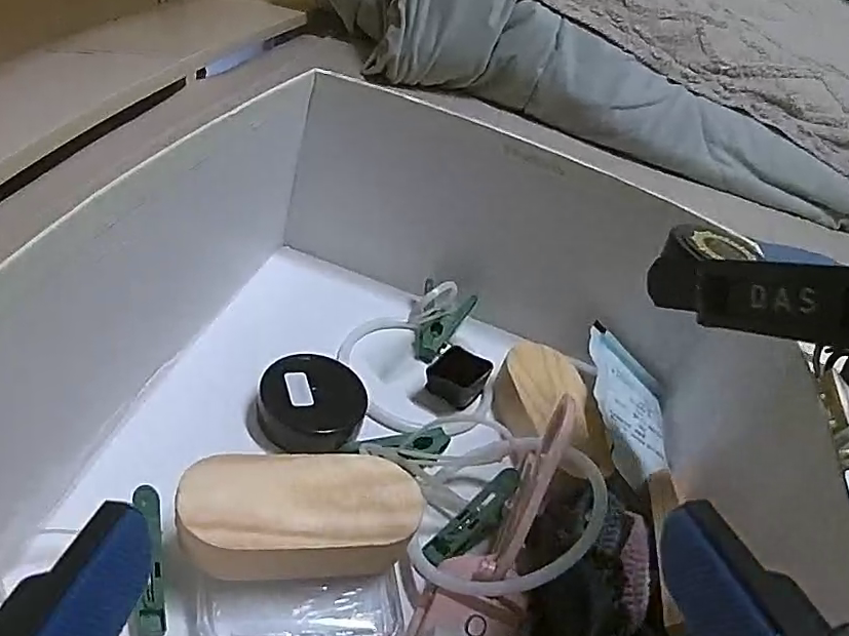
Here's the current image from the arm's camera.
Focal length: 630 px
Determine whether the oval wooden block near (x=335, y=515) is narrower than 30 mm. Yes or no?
no

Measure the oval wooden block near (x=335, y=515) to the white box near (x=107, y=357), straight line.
About 106 mm, straight-line.

